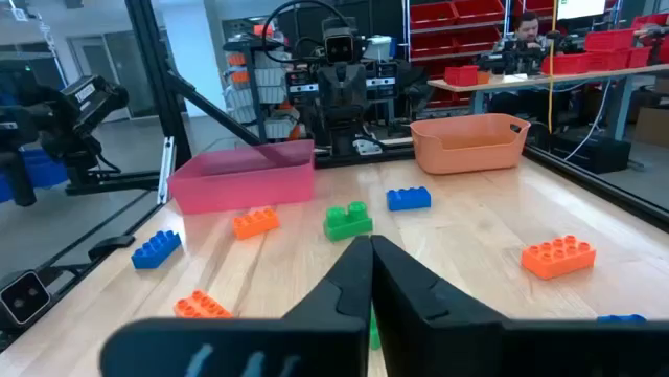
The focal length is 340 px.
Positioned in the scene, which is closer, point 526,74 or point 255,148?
point 255,148

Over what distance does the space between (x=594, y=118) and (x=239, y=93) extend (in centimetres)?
324.3

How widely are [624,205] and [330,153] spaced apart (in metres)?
0.514

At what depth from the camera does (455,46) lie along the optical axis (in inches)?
143.21

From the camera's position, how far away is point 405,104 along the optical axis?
3875 millimetres

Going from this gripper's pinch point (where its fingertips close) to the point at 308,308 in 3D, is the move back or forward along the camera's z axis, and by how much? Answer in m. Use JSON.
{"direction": "back", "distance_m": 0.049}

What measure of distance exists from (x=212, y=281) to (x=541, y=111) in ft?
10.247

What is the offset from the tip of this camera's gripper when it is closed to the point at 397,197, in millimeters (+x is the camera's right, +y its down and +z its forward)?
(81, -7, 398)

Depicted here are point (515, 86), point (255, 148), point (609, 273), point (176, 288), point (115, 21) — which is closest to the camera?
point (609, 273)

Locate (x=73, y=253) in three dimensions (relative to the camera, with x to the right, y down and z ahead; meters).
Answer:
(-1.769, 0.431, 2.249)

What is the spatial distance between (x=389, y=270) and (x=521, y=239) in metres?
0.390

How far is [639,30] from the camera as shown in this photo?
2.268 meters

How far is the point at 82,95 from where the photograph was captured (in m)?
0.775

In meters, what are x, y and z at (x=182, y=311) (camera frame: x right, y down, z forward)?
(-0.147, 0.116, 0.321)

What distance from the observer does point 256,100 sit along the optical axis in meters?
2.464

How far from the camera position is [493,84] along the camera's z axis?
2242mm

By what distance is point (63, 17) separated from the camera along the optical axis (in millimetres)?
3915

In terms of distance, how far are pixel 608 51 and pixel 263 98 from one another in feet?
7.695

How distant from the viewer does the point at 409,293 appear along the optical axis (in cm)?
6.7

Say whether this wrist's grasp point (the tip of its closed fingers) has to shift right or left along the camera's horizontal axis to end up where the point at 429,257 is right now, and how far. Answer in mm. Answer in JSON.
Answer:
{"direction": "right", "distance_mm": 97}

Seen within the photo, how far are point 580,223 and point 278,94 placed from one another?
2.259 meters

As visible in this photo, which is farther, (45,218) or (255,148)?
(45,218)

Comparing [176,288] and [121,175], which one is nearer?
[176,288]

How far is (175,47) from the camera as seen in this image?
4.269 metres

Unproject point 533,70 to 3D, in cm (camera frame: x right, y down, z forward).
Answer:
(138.4, -83.5, 235.2)

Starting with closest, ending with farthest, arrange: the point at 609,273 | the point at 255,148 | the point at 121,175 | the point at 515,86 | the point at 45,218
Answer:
the point at 609,273 → the point at 255,148 → the point at 121,175 → the point at 515,86 → the point at 45,218

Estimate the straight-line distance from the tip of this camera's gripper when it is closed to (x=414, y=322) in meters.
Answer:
0.048
